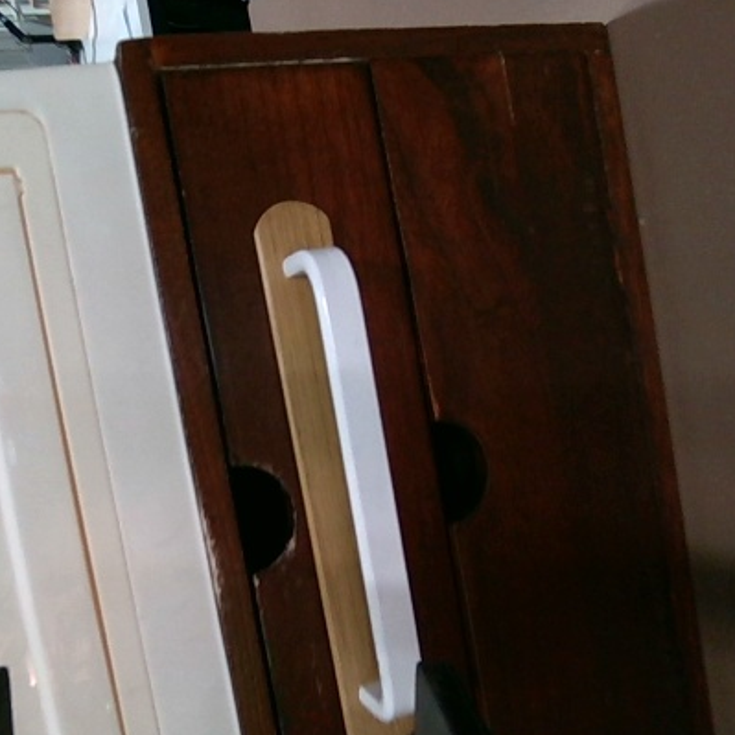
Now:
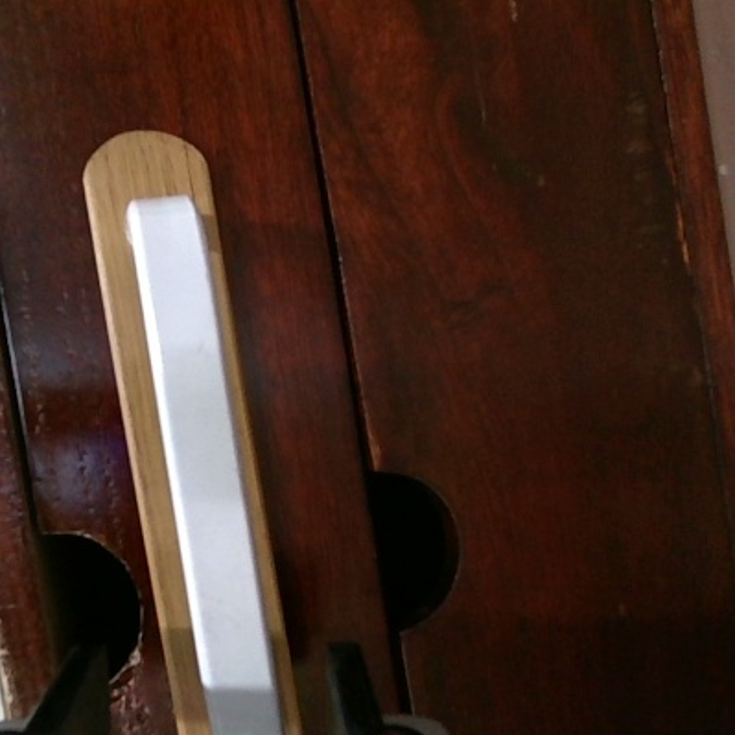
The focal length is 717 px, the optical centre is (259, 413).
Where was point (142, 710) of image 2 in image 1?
[297, 580]
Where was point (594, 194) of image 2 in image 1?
[564, 238]
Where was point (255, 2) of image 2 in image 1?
[356, 117]
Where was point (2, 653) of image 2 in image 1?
[211, 542]
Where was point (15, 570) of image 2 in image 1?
[216, 488]
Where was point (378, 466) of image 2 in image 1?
[437, 418]
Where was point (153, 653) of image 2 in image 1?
[304, 542]
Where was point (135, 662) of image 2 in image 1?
[291, 547]
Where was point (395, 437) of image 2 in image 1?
[447, 397]
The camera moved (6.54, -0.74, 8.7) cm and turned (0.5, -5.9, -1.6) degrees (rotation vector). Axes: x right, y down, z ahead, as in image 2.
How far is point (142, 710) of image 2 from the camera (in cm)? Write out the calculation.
Same point in image 1: (297, 580)
Lens distortion: small
With the camera's turn undone = (297, 580) rotated by (-0.5, 5.9, 1.6) degrees = (367, 590)
Disparity in x = 367 - 142 = 225 px
Pixels from centre = 367 - 259 = 108 px
Depth = (focal length × move right - pixels from centre × move ahead) / disparity = (717 × 6.54 - 108 × 8.7) / 225 = (4689.18 - 939.6) / 225 = 3749.58 / 225 = 16.7 cm
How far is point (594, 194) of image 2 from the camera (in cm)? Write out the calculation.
Same point in image 1: (564, 238)
Lens distortion: small
With the camera's turn undone = (564, 238) rotated by (-0.5, 5.9, 1.6) degrees = (660, 246)
Disparity in x = 660 - 594 = 66 px
Pixels from centre = 660 - 259 = 401 px
Depth = (focal length × move right - pixels from centre × move ahead) / disparity = (717 × 6.54 - 401 × 8.7) / 66 = (4689.18 - 3488.7) / 66 = 1200.48 / 66 = 18.2 cm
